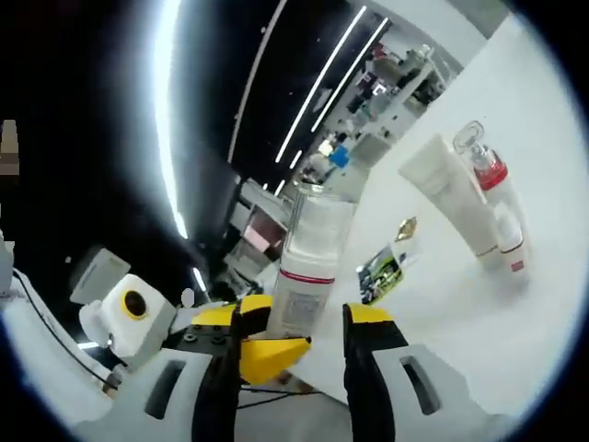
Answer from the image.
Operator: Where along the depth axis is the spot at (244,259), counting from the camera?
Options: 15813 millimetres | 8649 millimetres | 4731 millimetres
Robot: 4731 millimetres
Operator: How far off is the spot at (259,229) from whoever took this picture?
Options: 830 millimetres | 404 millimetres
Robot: 830 millimetres
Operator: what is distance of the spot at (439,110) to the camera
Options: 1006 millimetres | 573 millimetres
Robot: 573 millimetres
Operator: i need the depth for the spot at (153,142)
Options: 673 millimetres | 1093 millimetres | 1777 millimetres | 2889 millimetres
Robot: 1777 millimetres
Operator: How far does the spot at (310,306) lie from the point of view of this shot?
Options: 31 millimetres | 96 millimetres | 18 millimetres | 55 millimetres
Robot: 96 millimetres
